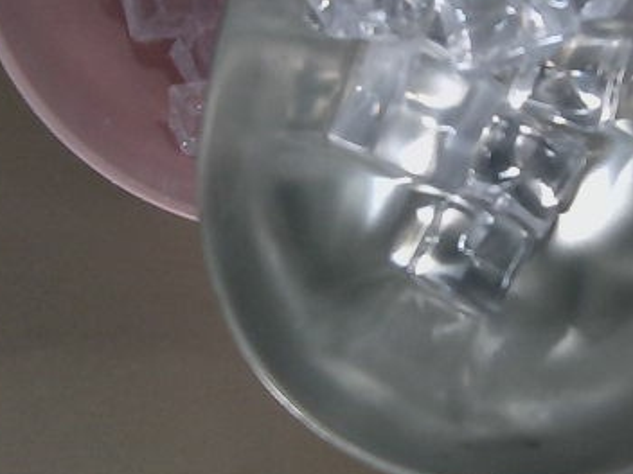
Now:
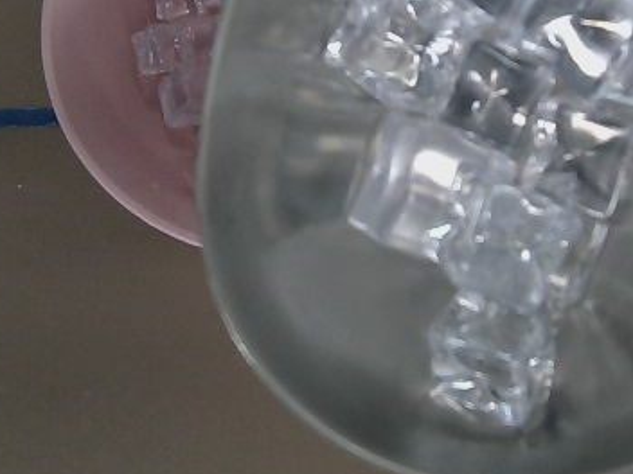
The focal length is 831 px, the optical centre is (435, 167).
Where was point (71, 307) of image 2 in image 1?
[17, 250]
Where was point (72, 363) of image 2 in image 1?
[21, 316]
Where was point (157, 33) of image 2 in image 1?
out of view
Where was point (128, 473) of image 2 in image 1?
[89, 446]
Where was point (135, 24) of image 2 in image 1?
out of view
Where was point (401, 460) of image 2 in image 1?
on the gripper
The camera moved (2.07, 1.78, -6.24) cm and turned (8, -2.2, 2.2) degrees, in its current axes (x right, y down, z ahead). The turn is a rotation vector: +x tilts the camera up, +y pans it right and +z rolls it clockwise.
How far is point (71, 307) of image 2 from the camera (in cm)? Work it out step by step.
Same point in image 1: (17, 250)
Lens distortion: small
Corrected for the turn = (17, 250) rotated by (-8, 2.2, -2.2) degrees = (52, 383)
Shift in y = 383 - 307 = 76 px
Pixels from centre = 383 - 167 = 216 px
Depth = (focal length * move down - pixels from centre * move ahead) / shift = (831 * 1.78 - 216 * (-6.24)) / 76 = (1479.18 - (-1347.84)) / 76 = 2827.02 / 76 = 37.2 cm
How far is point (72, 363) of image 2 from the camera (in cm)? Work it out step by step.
Same point in image 1: (21, 316)
Lens distortion: small
Corrected for the turn = (21, 316) rotated by (-8, 2.2, -2.2) degrees = (54, 451)
Shift in y = 451 - 363 = 88 px
Pixels from centre = 451 - 167 = 284 px
Depth = (focal length * move down - pixels from centre * move ahead) / shift = (831 * 1.78 - 284 * (-6.24)) / 88 = (1479.18 - (-1772.16)) / 88 = 3251.34 / 88 = 36.9 cm
